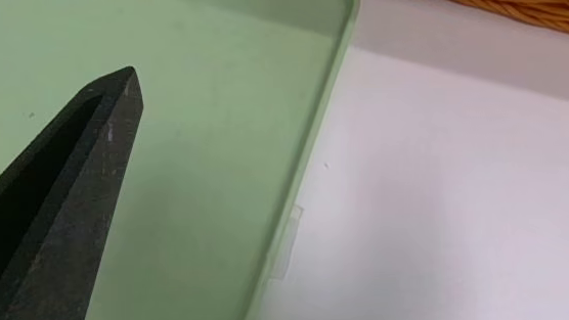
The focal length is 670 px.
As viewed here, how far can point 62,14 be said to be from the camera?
30.9cm

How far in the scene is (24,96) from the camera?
0.287 m

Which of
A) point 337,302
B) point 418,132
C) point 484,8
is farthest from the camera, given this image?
point 484,8

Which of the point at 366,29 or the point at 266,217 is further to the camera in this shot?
the point at 366,29

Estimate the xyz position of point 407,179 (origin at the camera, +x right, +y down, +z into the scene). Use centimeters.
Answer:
(5.2, 0.8, 27.5)

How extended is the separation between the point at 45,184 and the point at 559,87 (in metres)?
0.262

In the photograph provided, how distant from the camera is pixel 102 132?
0.364ft

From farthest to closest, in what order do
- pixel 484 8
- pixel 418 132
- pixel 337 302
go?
pixel 484 8
pixel 418 132
pixel 337 302

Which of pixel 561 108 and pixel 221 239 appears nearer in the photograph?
pixel 221 239

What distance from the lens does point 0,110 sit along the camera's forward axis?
0.283 meters

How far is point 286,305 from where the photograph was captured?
9.71 inches

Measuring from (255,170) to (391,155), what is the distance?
0.058 meters

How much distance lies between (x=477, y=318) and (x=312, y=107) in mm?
108

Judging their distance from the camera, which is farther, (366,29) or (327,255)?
(366,29)

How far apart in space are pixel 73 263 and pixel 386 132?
0.666 feet

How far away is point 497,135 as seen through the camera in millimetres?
288

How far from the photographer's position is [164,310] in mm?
243

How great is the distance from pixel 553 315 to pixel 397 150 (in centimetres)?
8.9

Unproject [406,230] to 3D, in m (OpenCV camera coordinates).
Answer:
(0.049, 0.028, 0.263)

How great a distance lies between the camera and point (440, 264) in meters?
0.256

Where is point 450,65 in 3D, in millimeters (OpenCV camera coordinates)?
(78, -44, 305)

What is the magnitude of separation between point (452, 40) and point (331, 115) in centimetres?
7.5

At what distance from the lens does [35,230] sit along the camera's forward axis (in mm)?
90
